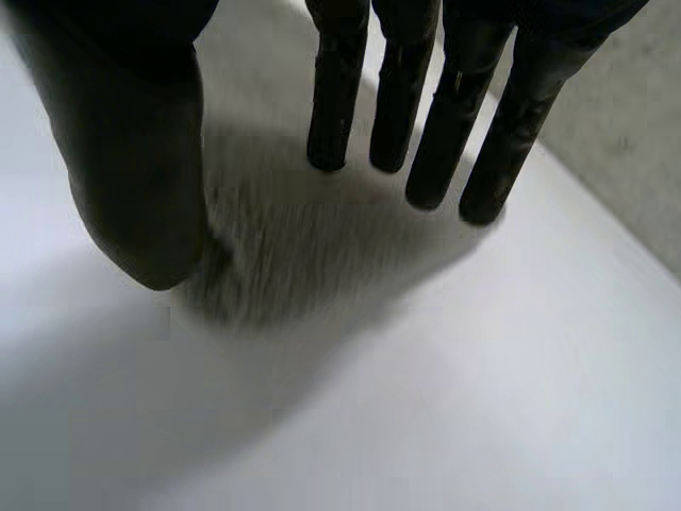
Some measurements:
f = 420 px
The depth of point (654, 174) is 56.7cm.
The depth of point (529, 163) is 55.6cm.
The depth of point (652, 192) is 57.4cm.
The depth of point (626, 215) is 59.9cm.
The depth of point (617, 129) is 58.1cm.
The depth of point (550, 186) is 54.2cm.
